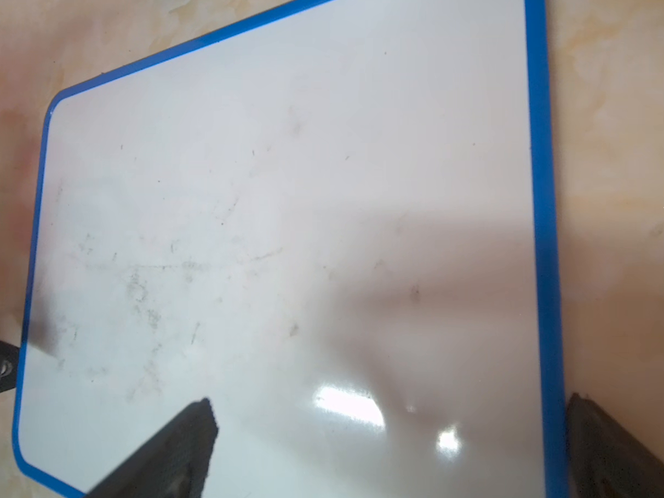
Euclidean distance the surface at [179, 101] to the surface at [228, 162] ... 5.3 cm
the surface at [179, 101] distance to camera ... 20.1 cm
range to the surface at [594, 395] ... 9.3 cm
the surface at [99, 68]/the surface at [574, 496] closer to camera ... The surface at [574, 496]
